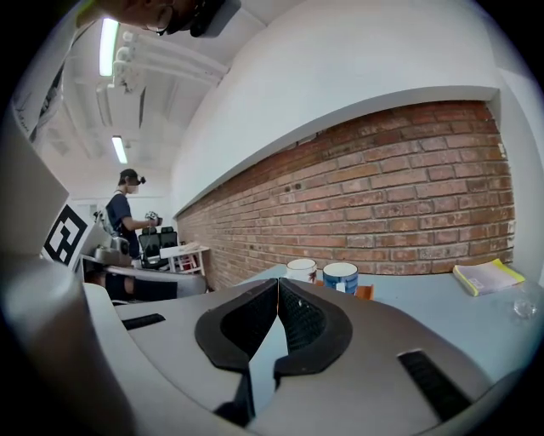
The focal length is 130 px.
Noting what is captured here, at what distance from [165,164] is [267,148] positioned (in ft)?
14.14

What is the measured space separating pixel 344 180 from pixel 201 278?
1.927 ft

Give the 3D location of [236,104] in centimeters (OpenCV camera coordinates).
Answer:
(-31.1, -88.3, 78.9)

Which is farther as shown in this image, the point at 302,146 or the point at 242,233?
the point at 242,233

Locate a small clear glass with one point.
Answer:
(519,309)

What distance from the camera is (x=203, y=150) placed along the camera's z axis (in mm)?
1236

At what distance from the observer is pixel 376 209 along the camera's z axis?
1.421 feet

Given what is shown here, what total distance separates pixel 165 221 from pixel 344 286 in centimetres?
451.7

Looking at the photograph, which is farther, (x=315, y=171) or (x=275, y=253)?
(x=275, y=253)

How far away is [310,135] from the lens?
588mm

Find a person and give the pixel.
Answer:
[127, 216]

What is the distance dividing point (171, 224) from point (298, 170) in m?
4.23

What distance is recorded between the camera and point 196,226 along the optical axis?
190.9 cm

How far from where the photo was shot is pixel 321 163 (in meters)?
0.57

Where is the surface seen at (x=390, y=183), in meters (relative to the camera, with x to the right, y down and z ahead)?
(0.438, -0.130, 0.389)

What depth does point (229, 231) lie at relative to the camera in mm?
1171

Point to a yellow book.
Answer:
(487, 277)

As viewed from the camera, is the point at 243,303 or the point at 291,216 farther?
the point at 291,216

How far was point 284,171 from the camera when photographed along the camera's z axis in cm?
71.5

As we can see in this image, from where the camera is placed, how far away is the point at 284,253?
750 millimetres
